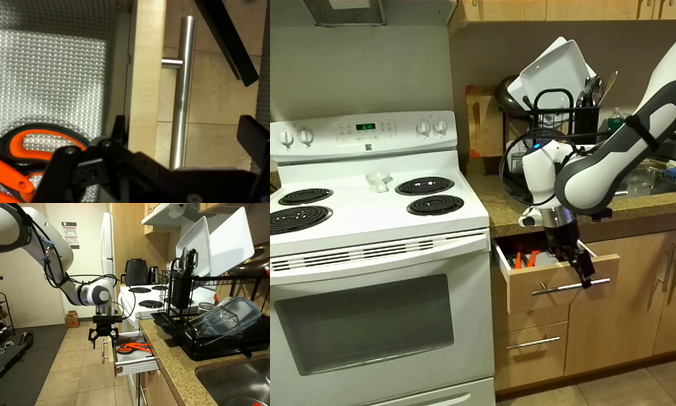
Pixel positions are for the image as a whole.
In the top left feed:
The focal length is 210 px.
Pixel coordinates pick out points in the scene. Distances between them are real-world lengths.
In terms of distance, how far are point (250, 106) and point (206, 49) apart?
0.373 m

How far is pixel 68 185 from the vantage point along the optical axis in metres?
0.087

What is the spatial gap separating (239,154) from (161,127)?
1.443 feet

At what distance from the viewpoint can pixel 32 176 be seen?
0.223m

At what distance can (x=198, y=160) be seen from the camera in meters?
1.035

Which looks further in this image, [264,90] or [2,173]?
[264,90]

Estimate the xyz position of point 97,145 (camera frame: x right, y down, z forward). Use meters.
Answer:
(-0.021, 0.024, 0.115)

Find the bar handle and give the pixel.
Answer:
(181, 98)

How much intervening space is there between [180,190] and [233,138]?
43.19 inches

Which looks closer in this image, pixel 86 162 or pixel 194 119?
pixel 86 162

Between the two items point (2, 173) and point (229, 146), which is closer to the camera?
point (2, 173)

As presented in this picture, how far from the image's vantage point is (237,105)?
3.369 ft

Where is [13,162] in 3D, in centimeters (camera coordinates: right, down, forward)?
(-12.8, 6.4, 22.4)

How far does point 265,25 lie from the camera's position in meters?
0.971

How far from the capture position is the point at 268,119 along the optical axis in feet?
3.339

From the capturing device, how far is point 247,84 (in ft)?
3.211

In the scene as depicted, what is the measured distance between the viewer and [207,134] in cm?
102.7

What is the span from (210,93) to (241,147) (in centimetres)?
33.4
